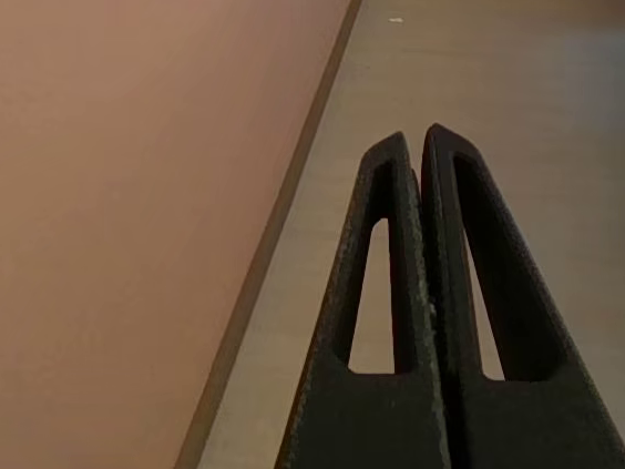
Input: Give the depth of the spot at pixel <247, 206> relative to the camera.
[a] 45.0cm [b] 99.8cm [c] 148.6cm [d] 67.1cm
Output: b
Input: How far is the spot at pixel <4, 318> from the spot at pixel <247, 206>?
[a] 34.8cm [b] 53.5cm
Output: b
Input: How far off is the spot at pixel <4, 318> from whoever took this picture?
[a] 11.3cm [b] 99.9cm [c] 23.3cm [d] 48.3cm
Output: d
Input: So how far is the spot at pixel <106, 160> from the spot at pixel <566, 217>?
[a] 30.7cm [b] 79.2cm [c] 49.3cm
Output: b
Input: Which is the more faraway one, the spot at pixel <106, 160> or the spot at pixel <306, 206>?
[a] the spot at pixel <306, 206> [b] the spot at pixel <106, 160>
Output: a
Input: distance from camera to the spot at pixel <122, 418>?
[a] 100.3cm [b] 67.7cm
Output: b
